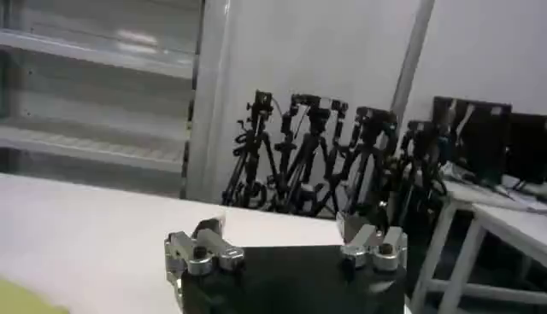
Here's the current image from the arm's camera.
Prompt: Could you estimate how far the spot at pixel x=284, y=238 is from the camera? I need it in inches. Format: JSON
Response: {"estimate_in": 22.8}

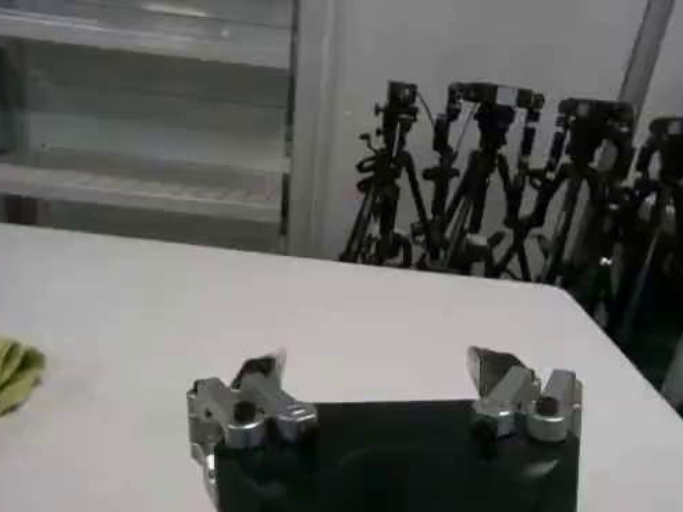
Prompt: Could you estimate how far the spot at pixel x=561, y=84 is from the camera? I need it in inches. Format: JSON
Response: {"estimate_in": 60.5}

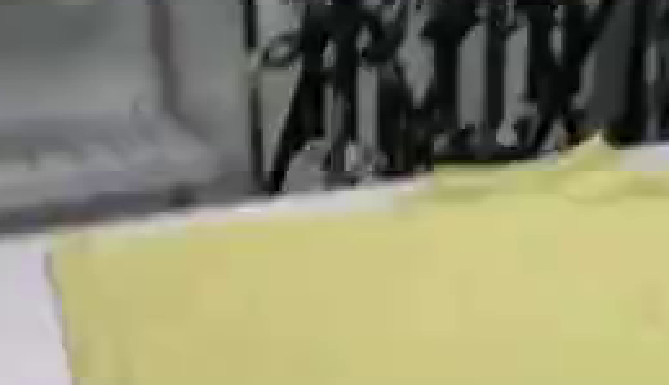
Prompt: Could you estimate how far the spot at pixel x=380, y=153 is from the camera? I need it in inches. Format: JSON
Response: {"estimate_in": 49.8}

